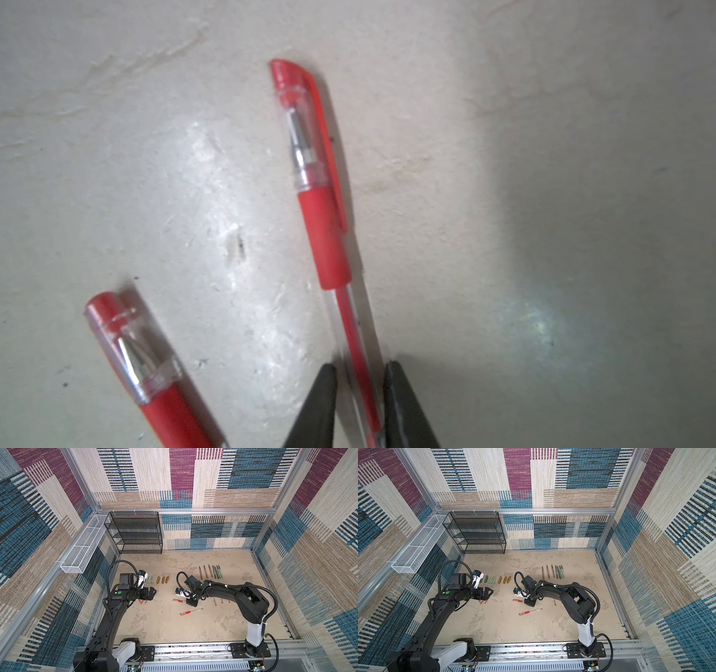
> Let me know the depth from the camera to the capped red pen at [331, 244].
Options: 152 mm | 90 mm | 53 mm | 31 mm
90 mm
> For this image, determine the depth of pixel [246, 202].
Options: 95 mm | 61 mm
95 mm
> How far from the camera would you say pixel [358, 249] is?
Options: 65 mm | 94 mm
94 mm
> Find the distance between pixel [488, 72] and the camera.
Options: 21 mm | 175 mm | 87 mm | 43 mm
87 mm
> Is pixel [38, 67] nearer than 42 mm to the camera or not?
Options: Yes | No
No
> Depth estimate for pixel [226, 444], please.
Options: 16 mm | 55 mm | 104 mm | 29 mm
104 mm
